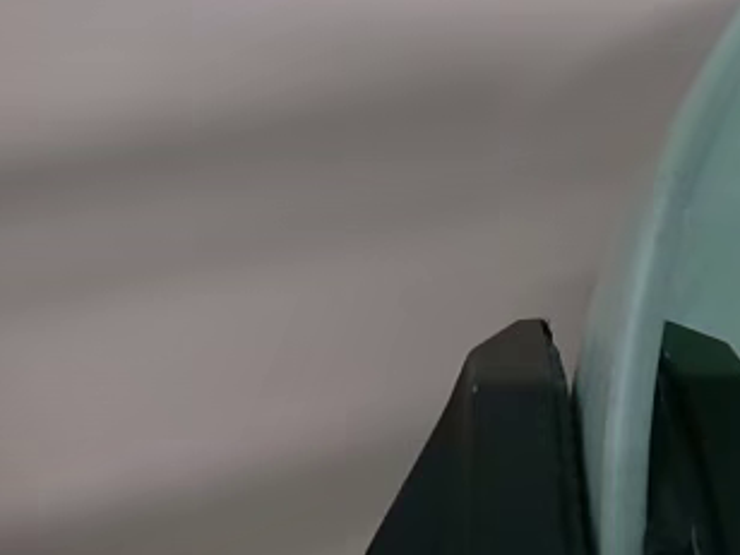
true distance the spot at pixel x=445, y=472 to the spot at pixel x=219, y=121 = 8.0 cm
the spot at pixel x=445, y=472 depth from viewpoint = 6.9 cm
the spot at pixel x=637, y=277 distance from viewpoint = 7.0 cm
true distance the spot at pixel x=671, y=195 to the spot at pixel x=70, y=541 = 8.2 cm
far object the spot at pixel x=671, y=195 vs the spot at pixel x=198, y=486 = The spot at pixel x=198, y=486
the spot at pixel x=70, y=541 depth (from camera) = 11.5 cm
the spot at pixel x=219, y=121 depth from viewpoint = 13.6 cm
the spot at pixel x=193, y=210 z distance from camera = 13.2 cm
